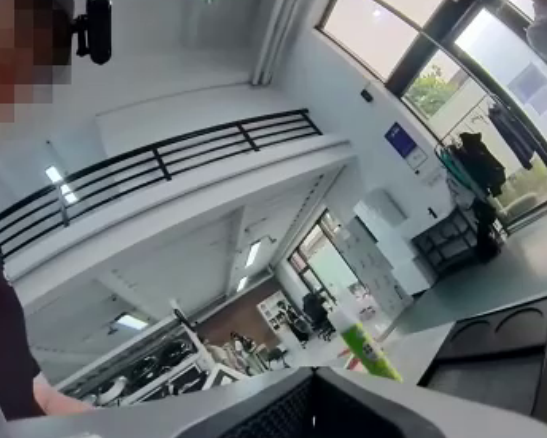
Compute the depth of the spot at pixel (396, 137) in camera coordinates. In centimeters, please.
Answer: 305.7 centimeters
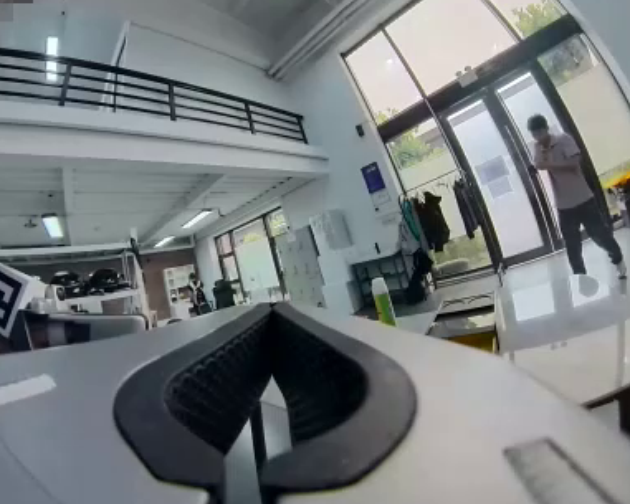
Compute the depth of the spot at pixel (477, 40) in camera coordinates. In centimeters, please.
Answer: 263.2 centimeters
